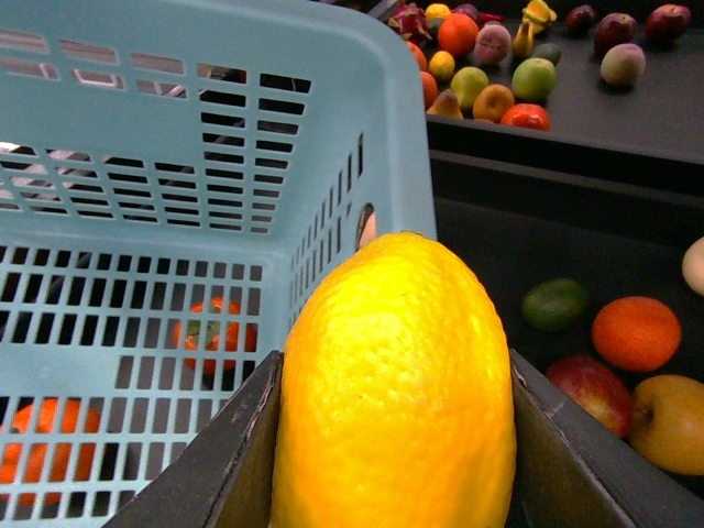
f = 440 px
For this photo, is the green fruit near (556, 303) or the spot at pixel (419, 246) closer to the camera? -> The spot at pixel (419, 246)
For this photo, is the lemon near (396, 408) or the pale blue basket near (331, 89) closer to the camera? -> The lemon
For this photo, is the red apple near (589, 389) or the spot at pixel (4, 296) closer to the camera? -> The spot at pixel (4, 296)
